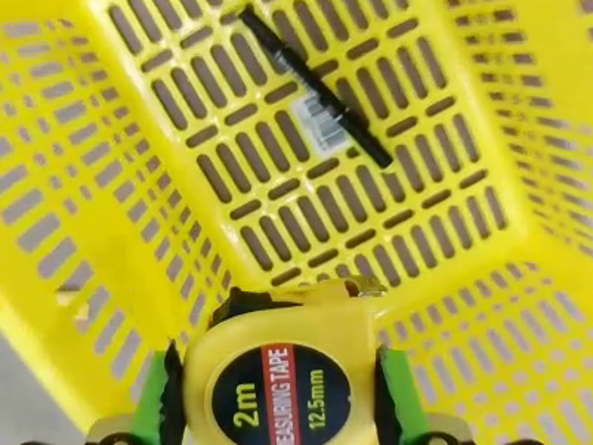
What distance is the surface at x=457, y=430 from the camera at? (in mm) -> Close to 109 mm.
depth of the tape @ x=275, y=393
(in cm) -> Estimated at 13.9 cm.
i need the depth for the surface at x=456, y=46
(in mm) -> Approximately 303 mm.
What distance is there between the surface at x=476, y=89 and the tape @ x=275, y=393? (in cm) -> Close to 24.4 cm.
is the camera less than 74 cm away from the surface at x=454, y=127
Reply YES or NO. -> YES
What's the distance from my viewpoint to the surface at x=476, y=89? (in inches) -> I'd estimate 12.3 in.
